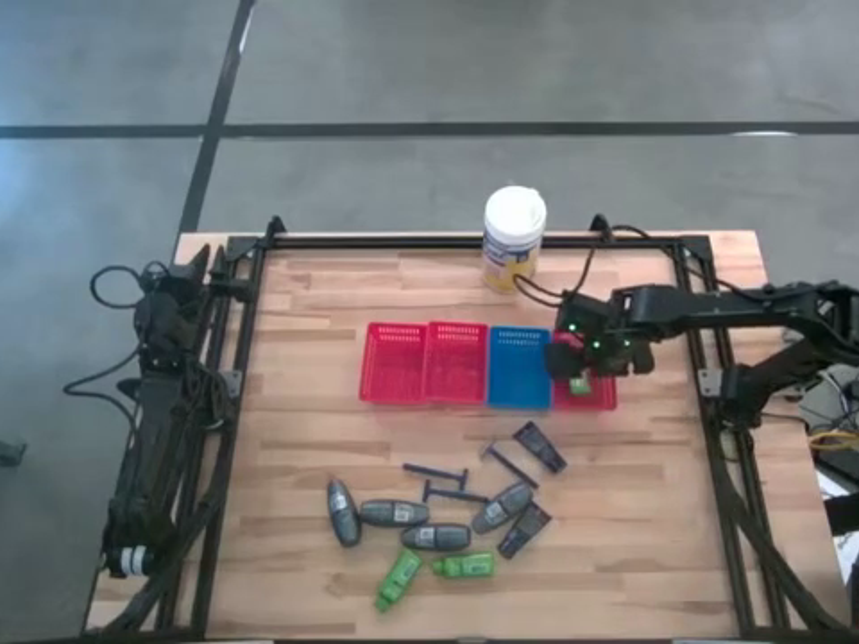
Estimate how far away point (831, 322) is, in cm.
71.6
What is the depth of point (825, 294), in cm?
69.1
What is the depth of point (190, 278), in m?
0.875
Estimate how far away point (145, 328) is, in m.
0.812
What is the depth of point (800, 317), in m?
0.666
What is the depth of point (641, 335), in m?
0.779
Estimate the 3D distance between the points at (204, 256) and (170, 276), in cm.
12.6
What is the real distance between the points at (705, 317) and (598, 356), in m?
0.203
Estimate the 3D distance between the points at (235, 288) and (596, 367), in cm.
59.9
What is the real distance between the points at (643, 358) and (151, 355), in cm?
77.5
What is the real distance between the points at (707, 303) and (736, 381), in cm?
22.6
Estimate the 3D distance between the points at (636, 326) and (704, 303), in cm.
9.1
